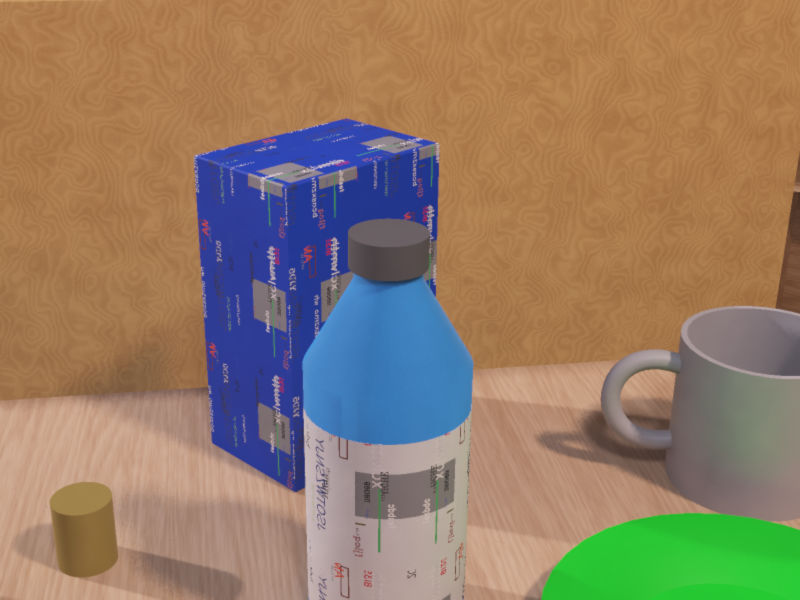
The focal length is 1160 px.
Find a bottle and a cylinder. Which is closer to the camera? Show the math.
Bottle: pixel (387, 430), depth ≈ 41.7 cm
Cylinder: pixel (84, 529), depth ≈ 50.4 cm
Depths: 41.7 < 50.4
Answer: bottle
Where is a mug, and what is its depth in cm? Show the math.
Location: (726, 411)
Opposite edges: (700, 312), (700, 504)
Span in pixels = 504 - 312 = 192 px
Real span ≈ 9.7 cm
Depth = focal length * real span / span in pixels = 1160 * 9.7 / 192 = 58.6 cm
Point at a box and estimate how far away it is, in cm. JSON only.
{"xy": [291, 266], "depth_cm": 52.9}
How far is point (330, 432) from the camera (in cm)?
42.6
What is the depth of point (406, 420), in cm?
41.7
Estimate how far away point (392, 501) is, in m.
0.43
